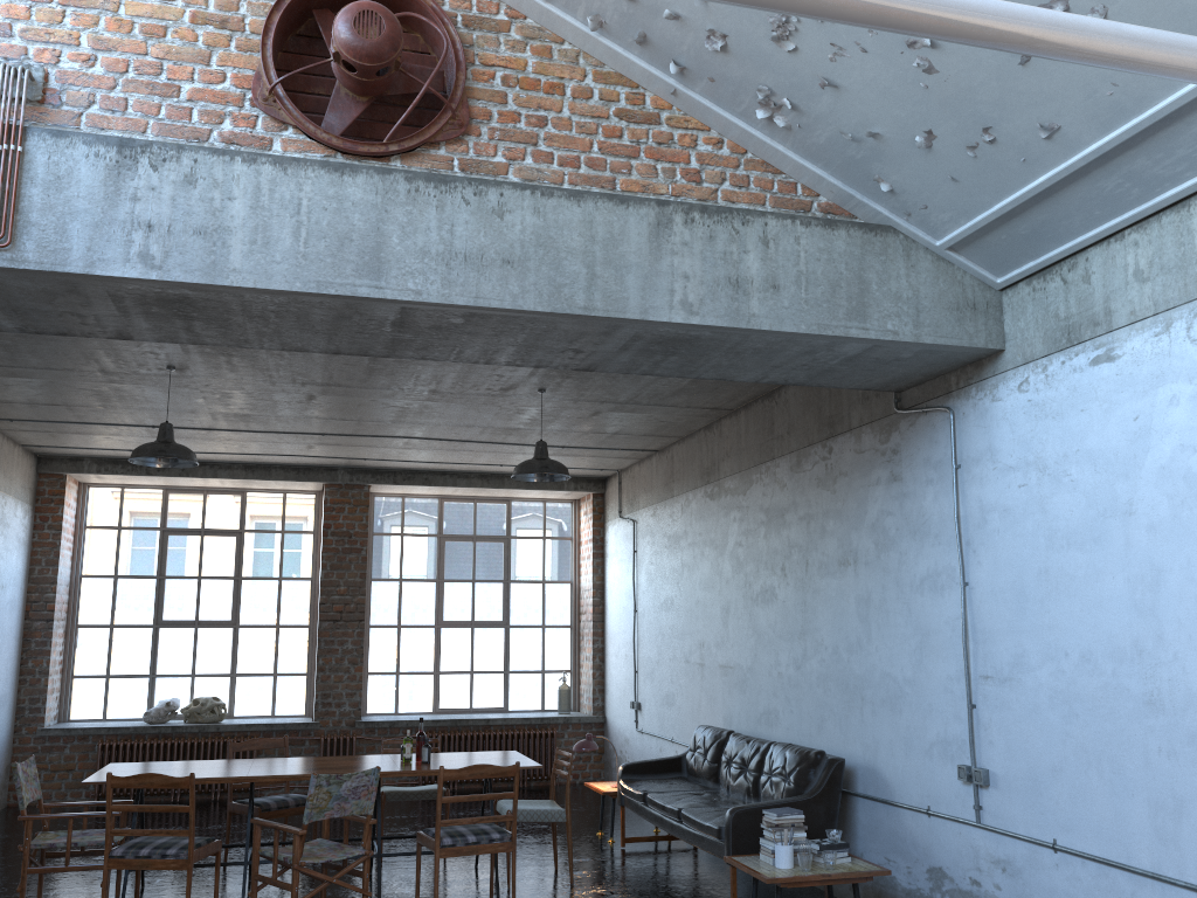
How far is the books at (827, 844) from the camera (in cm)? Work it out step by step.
Endpoints: (811, 844), (849, 844)
Actual size ≈ 23.9 cm
Apparent size = 849 − 811 = 38 px
Focal length ≈ 1040 px
Distance from the camera = focal length × actual size ÷ apparent size = 1040 × 23.9 ÷ 38 = 654.1 cm
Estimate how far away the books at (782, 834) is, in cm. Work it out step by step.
Endpoints: (760, 836), (807, 835)
Actual size ≈ 29.2 cm
Apparent size = √((807 − 760)² + (836 − 835)²) = 47 px
Distance from the camera = focal length × actual size ÷ apparent size = 1040 × 29.2 ÷ 47 = 646.1 cm
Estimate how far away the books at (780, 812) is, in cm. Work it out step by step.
Endpoints: (763, 814), (803, 811)
Actual size ≈ 25.0 cm
Apparent size = √((803 − 763)² + (814 − 811)²) = 40 px
Distance from the camera = focal length × actual size ÷ apparent size = 1040 × 25.0 ÷ 40 = 650.0 cm
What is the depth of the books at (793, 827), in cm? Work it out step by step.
Endpoints: (762, 828), (807, 828)
Actual size ≈ 28.1 cm
Apparent size = 807 − 762 = 45 px
Distance from the camera = focal length × actual size ÷ apparent size = 1040 × 28.1 ÷ 45 = 649.4 cm
